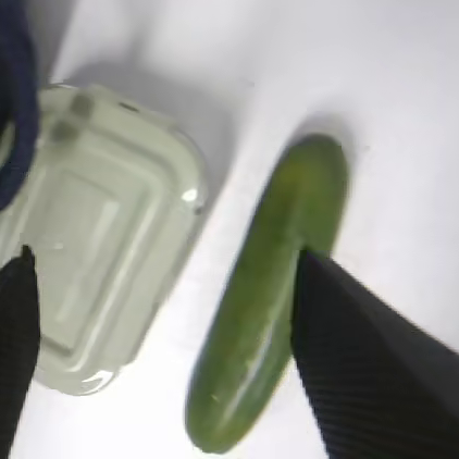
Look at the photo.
If you want to line up with the cucumber, is it a left or a right move?
[a] left
[b] right
Answer: b
How much does the wrist need to advance for the fingertips to be even with the cucumber?
[a] 38 mm
[b] 102 mm
[c] 62 mm
Answer: b
wrist cam: the cucumber above or below the jaws' center line, how far
[a] up by 113 mm
[b] down by 113 mm
Answer: b
